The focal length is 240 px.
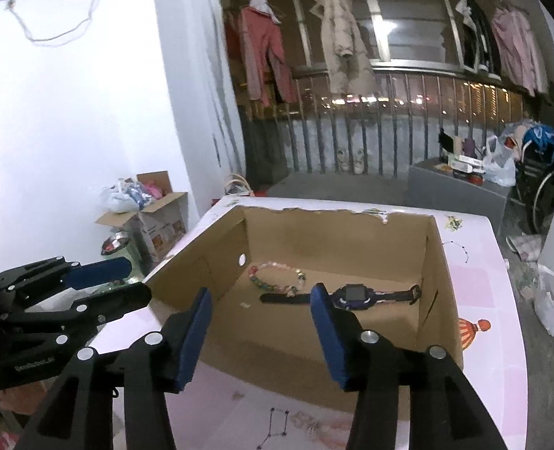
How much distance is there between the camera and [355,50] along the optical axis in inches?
50.39

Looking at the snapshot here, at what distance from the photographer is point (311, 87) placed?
202.7 cm

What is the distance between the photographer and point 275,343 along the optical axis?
276 mm

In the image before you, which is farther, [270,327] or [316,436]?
[270,327]

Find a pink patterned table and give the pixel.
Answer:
(472, 287)

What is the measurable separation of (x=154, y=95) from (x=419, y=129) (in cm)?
208.7

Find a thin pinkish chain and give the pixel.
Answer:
(301,279)

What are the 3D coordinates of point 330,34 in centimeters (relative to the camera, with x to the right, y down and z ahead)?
(38.0, -126.3, 122.2)

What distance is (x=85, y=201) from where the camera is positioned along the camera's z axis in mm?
1171

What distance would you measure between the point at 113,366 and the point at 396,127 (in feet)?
7.73

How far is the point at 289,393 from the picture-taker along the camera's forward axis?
0.699 feet

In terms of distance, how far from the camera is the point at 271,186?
2.26 m

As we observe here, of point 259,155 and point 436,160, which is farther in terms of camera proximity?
point 259,155

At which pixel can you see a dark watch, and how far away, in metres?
(353,292), 0.312 metres

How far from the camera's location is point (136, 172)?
1.44 meters

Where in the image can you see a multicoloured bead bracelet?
(260,282)

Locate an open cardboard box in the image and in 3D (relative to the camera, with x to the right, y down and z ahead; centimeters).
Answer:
[439, 307], at (15.1, 7.3, 17.7)

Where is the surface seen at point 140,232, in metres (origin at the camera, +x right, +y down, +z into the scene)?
(-0.797, 0.042, 1.270)

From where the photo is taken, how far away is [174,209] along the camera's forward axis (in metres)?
1.42

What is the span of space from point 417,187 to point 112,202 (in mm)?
1660

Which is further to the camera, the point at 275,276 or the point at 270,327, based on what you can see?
the point at 275,276

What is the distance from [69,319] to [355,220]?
318mm
